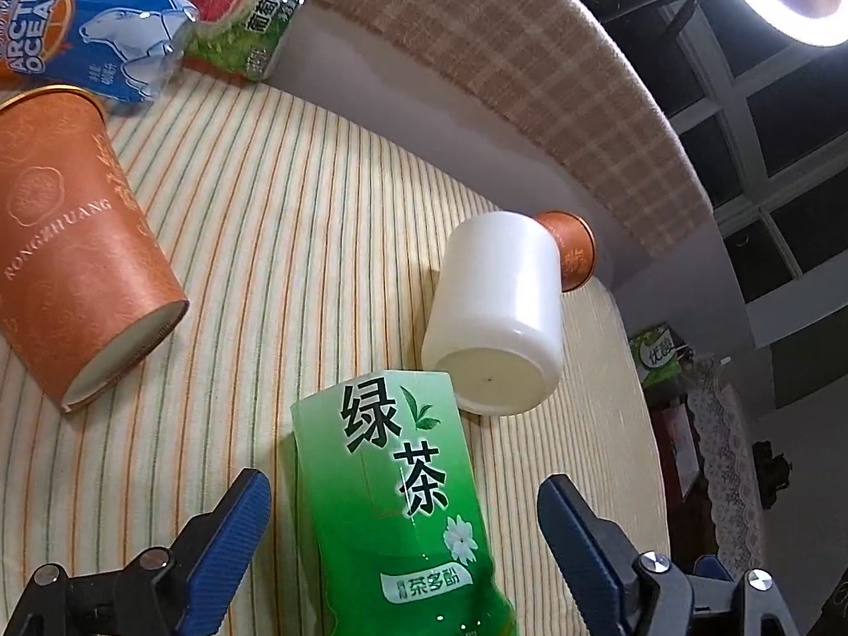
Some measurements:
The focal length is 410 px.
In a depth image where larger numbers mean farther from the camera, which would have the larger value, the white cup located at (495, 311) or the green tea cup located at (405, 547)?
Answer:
the white cup
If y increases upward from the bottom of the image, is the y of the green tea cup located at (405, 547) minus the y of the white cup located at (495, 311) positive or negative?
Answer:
negative
